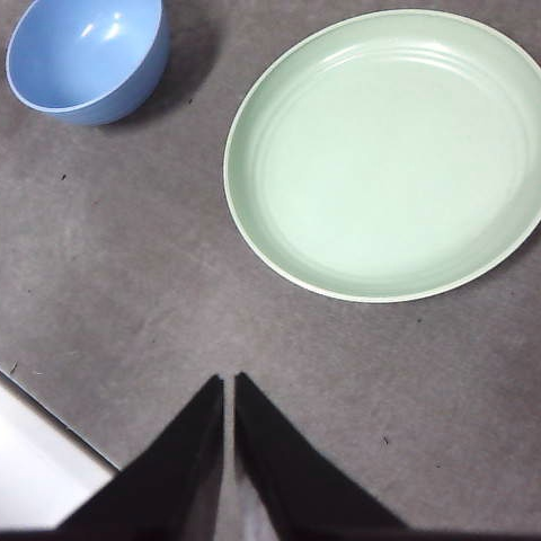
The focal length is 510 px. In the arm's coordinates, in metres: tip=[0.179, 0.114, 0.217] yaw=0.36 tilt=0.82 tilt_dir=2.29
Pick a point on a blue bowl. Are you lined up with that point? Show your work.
Blue bowl: at (86, 59)
Spot straight below the gripper: (347, 441)
Gap right in the picture ≈ -0.192 m
Gap up in the picture ≈ 0.316 m
Picture right, in the arm's axes = (cos(yaw), sin(yaw)) = (cos(0.36), sin(0.36)) = (0.936, 0.352)
Picture up, in the arm's axes = (-sin(yaw), cos(yaw)) = (-0.352, 0.936)
Move = gap right * picture right + gap up * picture up = -0.192 * (0.936, 0.352) + 0.316 * (-0.352, 0.936) = (-0.291, 0.228) m
Target = tip + move = (0.179, 0.114) + (-0.291, 0.228) = (-0.112, 0.342) m
Length of the move = sqrt((-0.291)^2 + 0.228^2) = 0.370 m
Lined up (within 0.02 m)? 0.370 >= 0.02, so no
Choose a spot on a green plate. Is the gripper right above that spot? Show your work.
Green plate: at (396, 149)
Spot straight below the gripper: (347, 441)
Gap right in the picture ≈ 0.048 m
Gap up in the picture ≈ 0.182 m
Picture right, in the arm's axes = (cos(yaw), sin(yaw)) = (cos(0.36), sin(0.36)) = (0.936, 0.352)
Picture up, in the arm's axes = (-sin(yaw), cos(yaw)) = (-0.352, 0.936)
Move = gap right * picture right + gap up * picture up = 0.048 * (0.936, 0.352) + 0.182 * (-0.352, 0.936) = (-0.019, 0.187) m
Target = tip + move = (0.179, 0.114) + (-0.019, 0.187) = (0.160, 0.301) m
Length of the move = sqrt((-0.019)^2 + 0.187^2) = 0.188 m
Lined up (within 0.02 m)? 0.188 >= 0.02, so no
